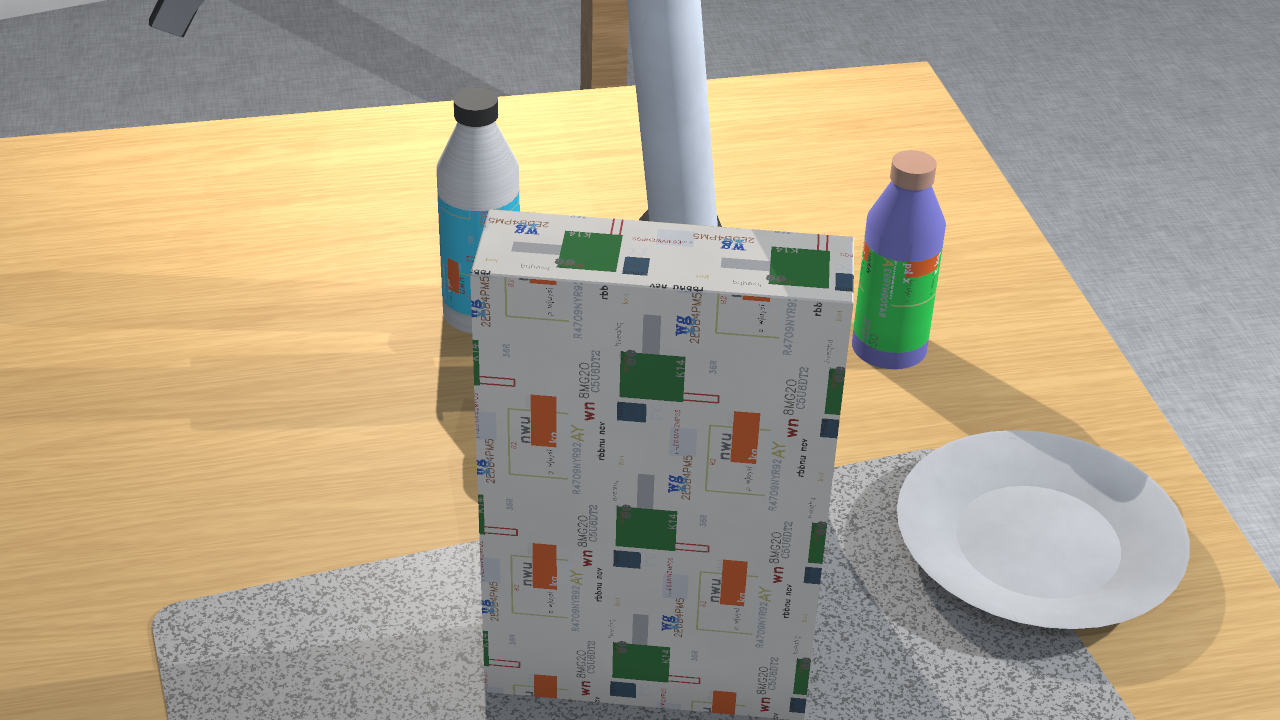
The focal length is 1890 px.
The z-distance from the camera to the surface at [526, 202] is 151cm.
The estimated depth of the plate near [1043, 529] from the camera is 121cm.
Seen from the camera, the bottle near [900, 266] lies at a depth of 129cm.
